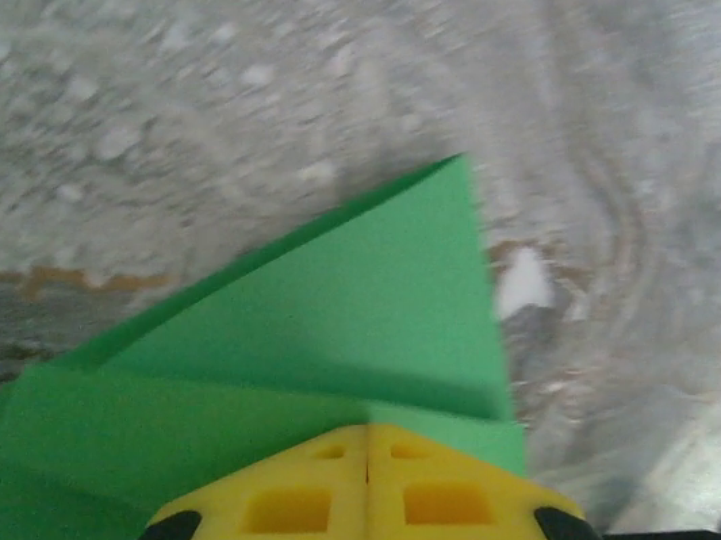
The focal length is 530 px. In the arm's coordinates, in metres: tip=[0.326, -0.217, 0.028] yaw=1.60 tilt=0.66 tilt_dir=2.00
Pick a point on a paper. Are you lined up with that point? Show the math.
Paper: at (321, 324)
Going straight down, the gripper lands at: (325, 425)
Offset right in the image ≈ -0.003 m
Offset up in the image ≈ 0.023 m
Image right, in the arm's axes = (cos(yaw), sin(yaw)) = (cos(1.60), sin(1.60)) = (-0.029, 1.000)
Image up, in the arm's axes = (-sin(yaw), cos(yaw)) = (-1.000, -0.029)
Move = offset right · image right + offset up · image up = -0.003 · (-0.029, 1.000) + 0.023 · (-1.000, -0.029) = (-0.023, -0.004) m
Target = tip + move = (0.326, -0.217) + (-0.023, -0.004) = (0.303, -0.221) m
Length of the move = √((-0.023)² + (-0.004)²) = 0.023 m
Lined up (within 0.02 m)? 0.023 ≥ 0.02, so no
